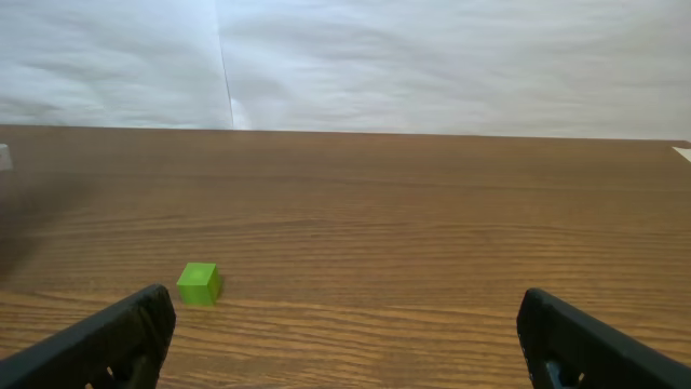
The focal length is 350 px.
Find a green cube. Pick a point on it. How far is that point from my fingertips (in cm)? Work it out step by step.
Where the fingertips would meet: at (344, 307), depth ≈ 9.9 cm
Green cube: at (200, 280), depth ≈ 29.7 cm
Forward = object depth − fingertip depth = 29.7 − 9.9 = 19.8 cm
Right of the fingertips ≈ -12.1 cm
Down from the fingertips ≈ 3.9 cm
Distance = √(forward² + right² + down²) = √(19.8² + (-12.1)² + 3.9²) = 23.5 cm
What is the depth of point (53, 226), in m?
0.41
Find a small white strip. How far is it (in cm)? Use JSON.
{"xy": [685, 151], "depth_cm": 58.1}
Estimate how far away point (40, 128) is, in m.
0.65
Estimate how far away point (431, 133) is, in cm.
63.8
